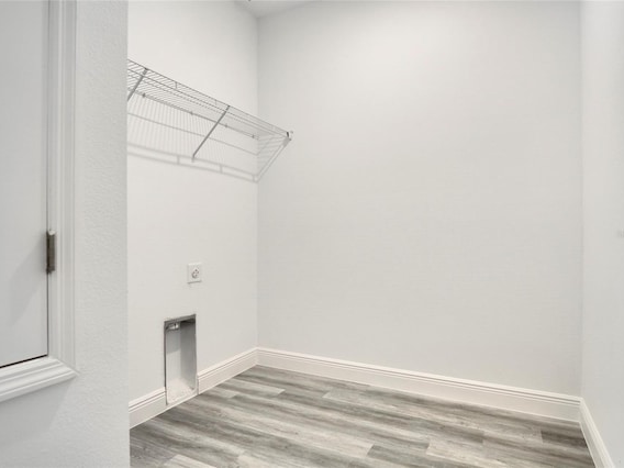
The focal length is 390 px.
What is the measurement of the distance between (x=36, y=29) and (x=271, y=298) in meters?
2.27

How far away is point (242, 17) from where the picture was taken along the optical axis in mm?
2723

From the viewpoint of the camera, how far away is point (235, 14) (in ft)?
8.71

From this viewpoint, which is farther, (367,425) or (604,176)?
(367,425)

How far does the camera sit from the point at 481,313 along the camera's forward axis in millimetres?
2217

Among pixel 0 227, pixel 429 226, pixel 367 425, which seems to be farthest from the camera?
pixel 429 226

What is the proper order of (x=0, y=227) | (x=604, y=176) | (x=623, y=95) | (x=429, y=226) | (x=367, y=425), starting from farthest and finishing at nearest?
(x=429, y=226) > (x=367, y=425) > (x=604, y=176) > (x=623, y=95) > (x=0, y=227)

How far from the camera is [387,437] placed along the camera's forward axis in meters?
1.83

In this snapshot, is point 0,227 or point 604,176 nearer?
point 0,227

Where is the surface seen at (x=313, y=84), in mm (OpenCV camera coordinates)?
(10, -1026, 2686)

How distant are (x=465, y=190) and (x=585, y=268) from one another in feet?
2.29

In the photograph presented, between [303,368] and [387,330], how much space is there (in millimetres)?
660

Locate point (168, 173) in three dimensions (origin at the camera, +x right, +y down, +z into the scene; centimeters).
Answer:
(-78, -33, 212)

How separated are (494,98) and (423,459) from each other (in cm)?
186

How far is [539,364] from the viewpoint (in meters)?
2.09

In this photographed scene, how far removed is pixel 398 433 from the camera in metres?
1.87

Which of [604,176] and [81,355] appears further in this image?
[604,176]

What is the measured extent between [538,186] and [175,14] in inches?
85.7

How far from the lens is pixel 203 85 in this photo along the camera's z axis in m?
2.37

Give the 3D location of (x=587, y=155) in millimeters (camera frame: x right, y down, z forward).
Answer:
(1331, -380, 1928)

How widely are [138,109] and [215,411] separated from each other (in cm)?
162

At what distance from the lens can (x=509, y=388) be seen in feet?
7.04

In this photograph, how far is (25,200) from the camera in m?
0.70
